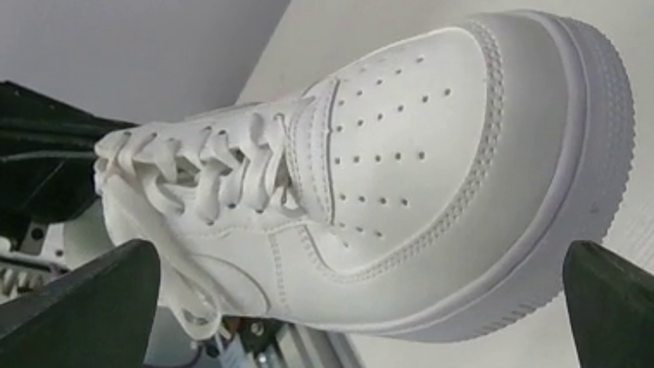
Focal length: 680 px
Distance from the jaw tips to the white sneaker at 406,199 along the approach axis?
31 mm
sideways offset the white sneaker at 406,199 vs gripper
12 mm to the right
